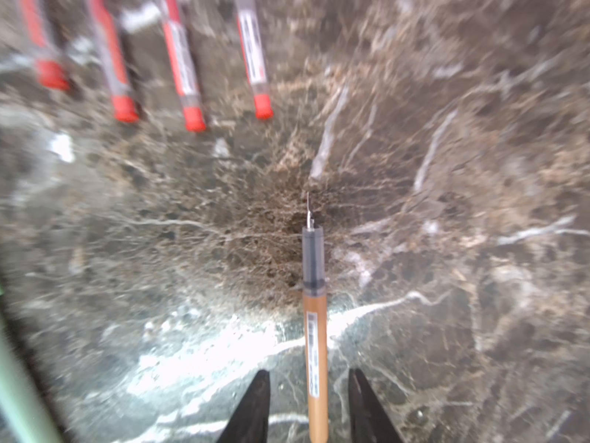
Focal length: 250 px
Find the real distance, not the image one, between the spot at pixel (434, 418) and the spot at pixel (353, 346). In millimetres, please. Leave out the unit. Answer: 69
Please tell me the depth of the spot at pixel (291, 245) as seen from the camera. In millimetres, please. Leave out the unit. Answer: 126
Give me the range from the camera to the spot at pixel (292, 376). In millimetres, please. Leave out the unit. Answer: 135
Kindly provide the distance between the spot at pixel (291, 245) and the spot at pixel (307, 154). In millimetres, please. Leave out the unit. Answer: 43
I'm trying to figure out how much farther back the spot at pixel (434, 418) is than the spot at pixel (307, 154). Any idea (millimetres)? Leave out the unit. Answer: 23
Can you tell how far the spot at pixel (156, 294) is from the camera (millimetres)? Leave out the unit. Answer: 125
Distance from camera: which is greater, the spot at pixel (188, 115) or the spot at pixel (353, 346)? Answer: spot at pixel (353, 346)
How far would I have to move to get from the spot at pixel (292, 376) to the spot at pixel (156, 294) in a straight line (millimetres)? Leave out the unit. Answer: 81
